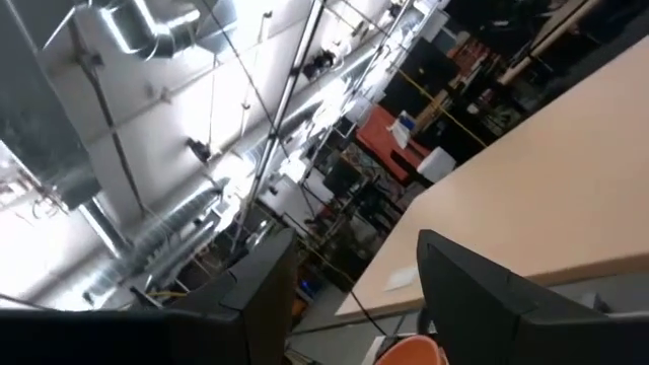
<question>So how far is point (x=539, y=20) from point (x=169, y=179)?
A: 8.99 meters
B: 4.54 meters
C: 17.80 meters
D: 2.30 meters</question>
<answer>B</answer>
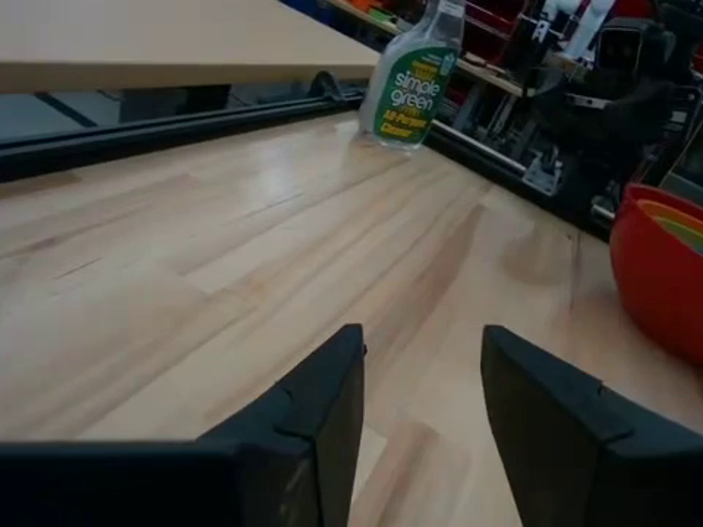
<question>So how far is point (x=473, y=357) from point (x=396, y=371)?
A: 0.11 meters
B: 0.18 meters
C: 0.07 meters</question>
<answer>C</answer>
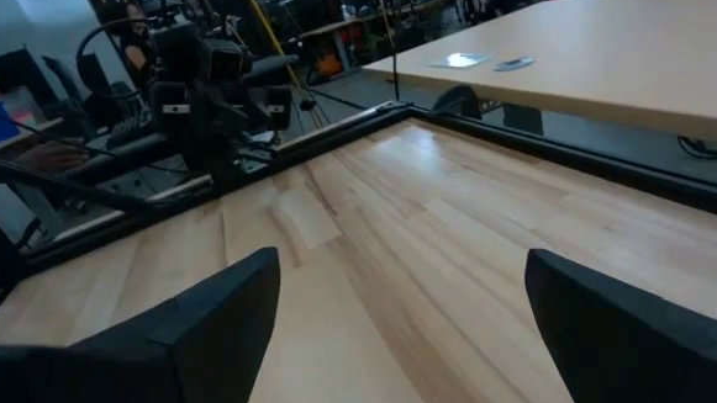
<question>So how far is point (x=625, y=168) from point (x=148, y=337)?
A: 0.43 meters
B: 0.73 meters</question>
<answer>A</answer>
